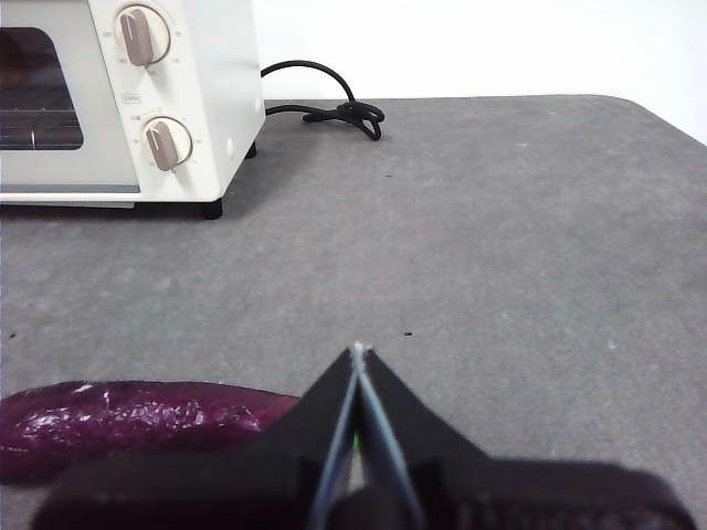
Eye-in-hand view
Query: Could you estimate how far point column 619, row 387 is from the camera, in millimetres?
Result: ~281 mm
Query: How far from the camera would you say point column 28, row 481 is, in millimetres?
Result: ~218 mm
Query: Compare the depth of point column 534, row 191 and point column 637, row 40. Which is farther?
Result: point column 637, row 40
